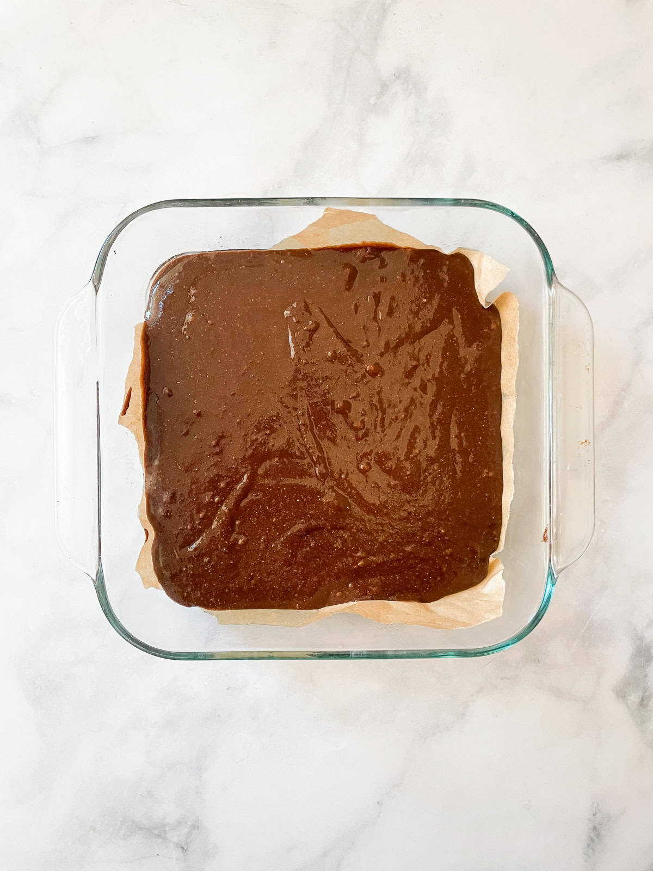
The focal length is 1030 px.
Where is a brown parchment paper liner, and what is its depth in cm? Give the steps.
Pixel: (380, 612)
Opposite edges: (352, 612), (397, 233)
Size in the image = sqrt((397 - 352)**2 + (612 - 233)**2) = 382 px
Actual size ~ 19.5 cm
Depth = focal length * actual size / size in the image = 1030 * 19.5 / 382 = 52.6 cm
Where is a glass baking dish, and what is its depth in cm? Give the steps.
Pixel: (120, 472)
Opposite edges: (55, 429), (590, 429)
Size in the image = 590 - 55 = 535 px
Actual size ~ 27.6 cm
Depth = focal length * actual size / size in the image = 1030 * 27.6 / 535 = 53.1 cm
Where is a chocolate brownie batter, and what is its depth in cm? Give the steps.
Pixel: (320, 426)
Opposite edges: (257, 606), (385, 246)
Size in the image = sqrt((385 - 257)**2 + (606 - 246)**2) = 382 px
Actual size ~ 19.3 cm
Depth = focal length * actual size / size in the image = 1030 * 19.3 / 382 = 52.0 cm
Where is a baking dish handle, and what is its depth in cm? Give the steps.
Pixel: (78, 432)
Opposite edges: (78, 294), (82, 570)
Size in the image = sqrt((82 - 78)**2 + (570 - 294)**2) = 276 px
Actual size ~ 14.5 cm
Depth = focal length * actual size / size in the image = 1030 * 14.5 / 276 = 54.1 cm
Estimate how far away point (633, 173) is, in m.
0.566
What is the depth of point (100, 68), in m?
0.569
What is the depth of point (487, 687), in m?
0.570
